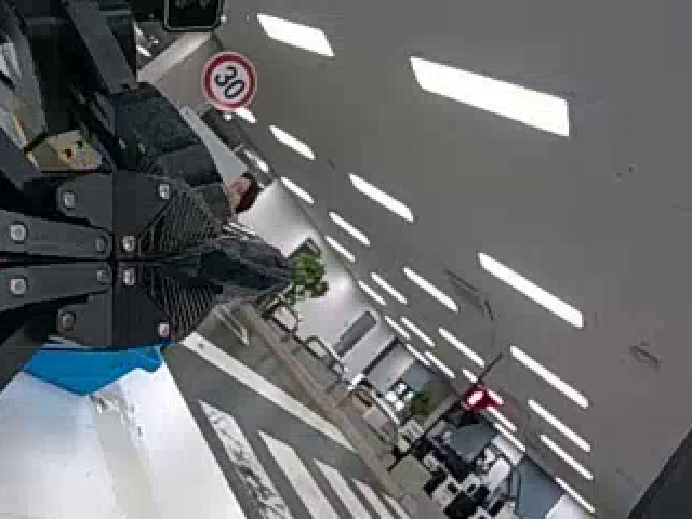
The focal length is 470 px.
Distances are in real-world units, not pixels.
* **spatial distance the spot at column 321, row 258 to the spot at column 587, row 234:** 5.8m
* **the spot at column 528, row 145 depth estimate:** 3.0m
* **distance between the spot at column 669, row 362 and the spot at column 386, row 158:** 3.1m
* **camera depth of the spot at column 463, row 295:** 6.0m
